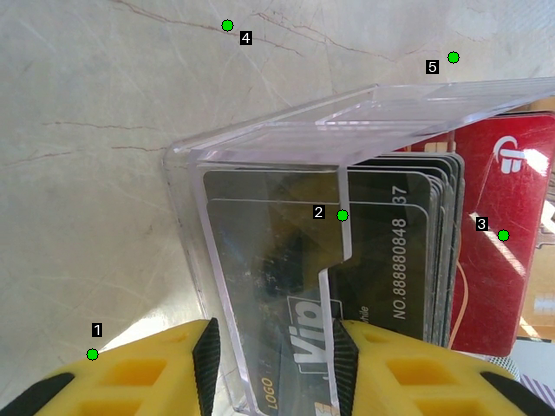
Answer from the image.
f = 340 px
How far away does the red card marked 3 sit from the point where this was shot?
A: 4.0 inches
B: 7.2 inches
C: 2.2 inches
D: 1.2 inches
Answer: A
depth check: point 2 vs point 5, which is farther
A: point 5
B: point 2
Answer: A
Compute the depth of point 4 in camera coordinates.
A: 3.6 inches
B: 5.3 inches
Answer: A
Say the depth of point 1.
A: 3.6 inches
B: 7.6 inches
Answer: A
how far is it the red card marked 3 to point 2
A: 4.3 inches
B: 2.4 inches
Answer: B
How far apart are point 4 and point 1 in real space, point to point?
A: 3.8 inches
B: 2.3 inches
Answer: A
